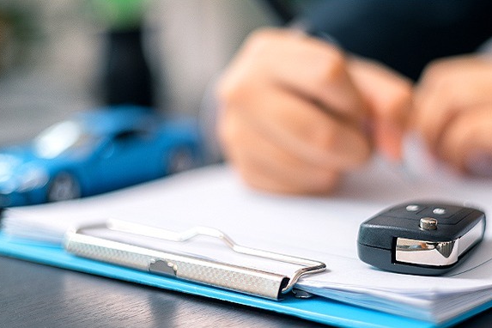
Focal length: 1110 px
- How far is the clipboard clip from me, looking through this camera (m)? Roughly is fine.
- 0.45 m
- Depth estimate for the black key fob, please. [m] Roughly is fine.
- 0.43 m
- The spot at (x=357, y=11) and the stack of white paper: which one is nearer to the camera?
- the stack of white paper
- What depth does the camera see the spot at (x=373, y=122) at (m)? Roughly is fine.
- 0.59 m
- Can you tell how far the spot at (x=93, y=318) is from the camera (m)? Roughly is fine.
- 0.43 m
